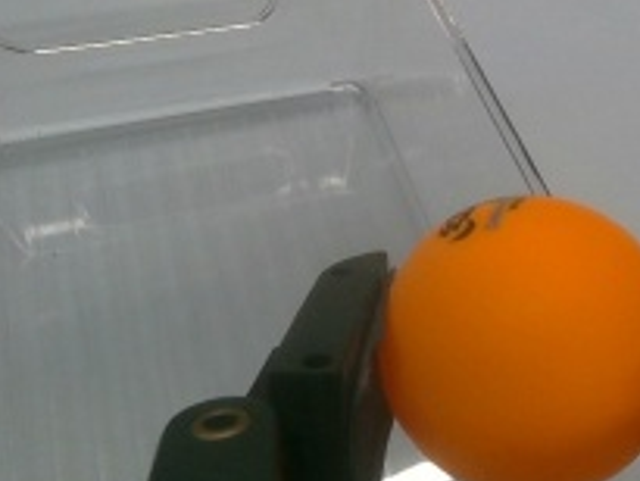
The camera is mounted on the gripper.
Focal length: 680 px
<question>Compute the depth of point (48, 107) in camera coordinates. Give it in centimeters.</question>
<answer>approximately 27.5 cm</answer>
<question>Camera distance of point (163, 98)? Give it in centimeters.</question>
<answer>approximately 27.7 cm</answer>
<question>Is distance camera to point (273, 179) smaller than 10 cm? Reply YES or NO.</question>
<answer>NO</answer>
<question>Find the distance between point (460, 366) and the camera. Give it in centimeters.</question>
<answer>approximately 7.0 cm</answer>
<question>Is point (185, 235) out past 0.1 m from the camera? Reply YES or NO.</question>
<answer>YES</answer>
